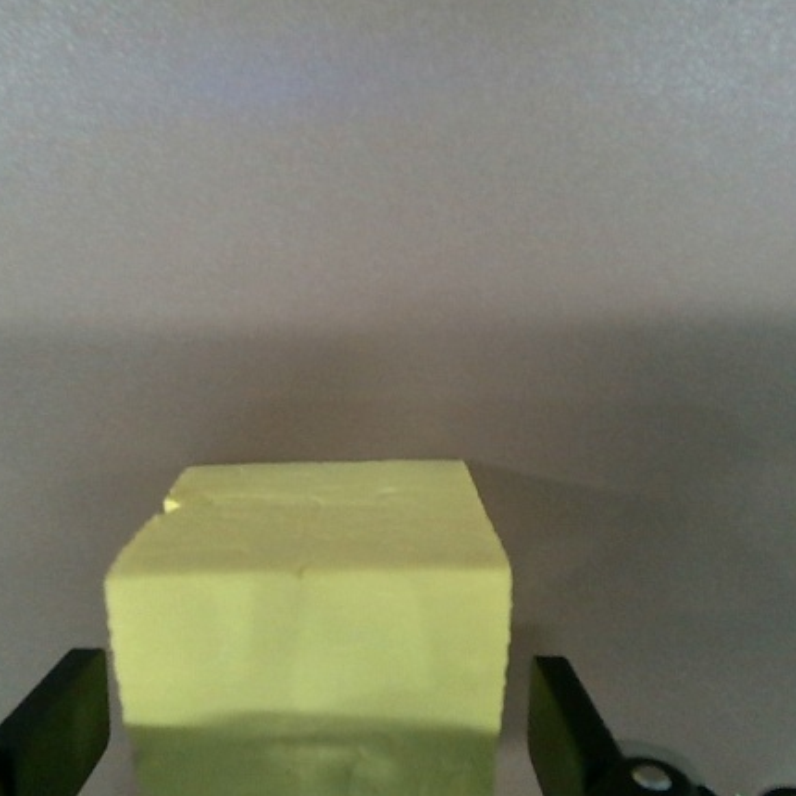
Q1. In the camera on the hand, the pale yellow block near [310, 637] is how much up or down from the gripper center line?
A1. 3.4cm up.

